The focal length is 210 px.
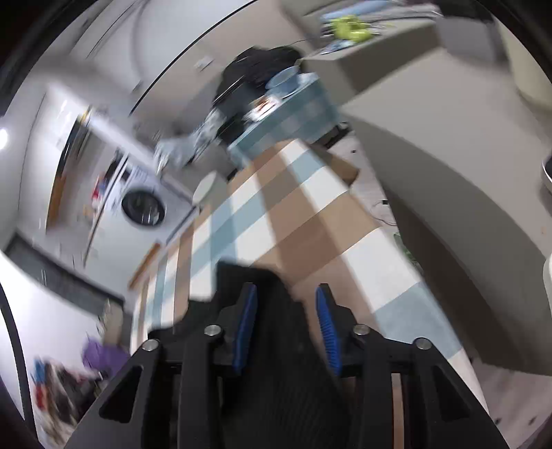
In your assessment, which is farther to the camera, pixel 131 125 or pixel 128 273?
pixel 128 273

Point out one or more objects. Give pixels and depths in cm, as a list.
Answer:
- grey counter (431, 145): 13.9 cm

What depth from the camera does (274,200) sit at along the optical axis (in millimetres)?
335

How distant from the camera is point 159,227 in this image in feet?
6.837

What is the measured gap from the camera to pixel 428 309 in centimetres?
13.6

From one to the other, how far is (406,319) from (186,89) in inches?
101.67

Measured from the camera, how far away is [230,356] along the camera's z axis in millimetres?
65

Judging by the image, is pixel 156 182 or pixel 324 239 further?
pixel 156 182

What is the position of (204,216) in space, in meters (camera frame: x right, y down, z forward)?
(-0.195, -0.055, 0.481)

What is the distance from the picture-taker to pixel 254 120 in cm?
93.5

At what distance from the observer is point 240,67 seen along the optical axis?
1.282 metres

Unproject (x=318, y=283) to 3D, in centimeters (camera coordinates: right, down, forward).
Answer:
(3.3, 4.6, 21.6)

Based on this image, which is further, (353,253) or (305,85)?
(305,85)

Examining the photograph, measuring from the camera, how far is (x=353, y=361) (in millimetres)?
64

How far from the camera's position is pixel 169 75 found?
1498 millimetres

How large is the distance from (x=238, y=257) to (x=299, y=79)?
104.0cm

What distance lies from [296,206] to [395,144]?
157 mm

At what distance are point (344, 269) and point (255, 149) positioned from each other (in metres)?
0.957
